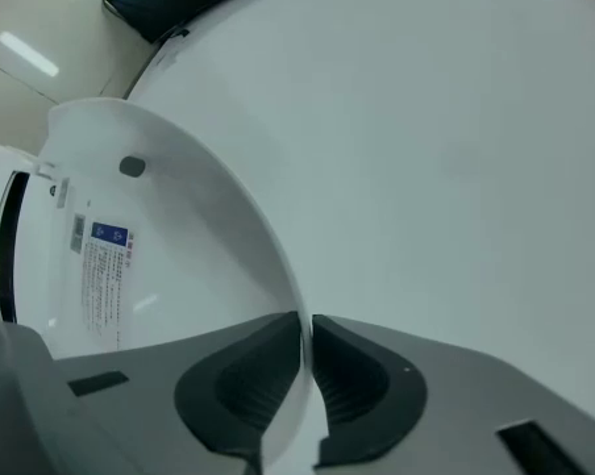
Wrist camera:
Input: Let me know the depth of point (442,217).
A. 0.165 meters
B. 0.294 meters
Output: A
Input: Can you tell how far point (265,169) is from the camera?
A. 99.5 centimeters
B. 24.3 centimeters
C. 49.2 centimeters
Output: B
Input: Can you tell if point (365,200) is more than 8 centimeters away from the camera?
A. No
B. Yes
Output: B
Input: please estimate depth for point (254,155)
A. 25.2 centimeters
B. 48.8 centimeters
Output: A
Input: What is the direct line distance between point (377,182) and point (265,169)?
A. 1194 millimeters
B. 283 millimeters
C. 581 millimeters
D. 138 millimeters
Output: D
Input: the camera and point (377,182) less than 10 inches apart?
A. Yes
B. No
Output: A
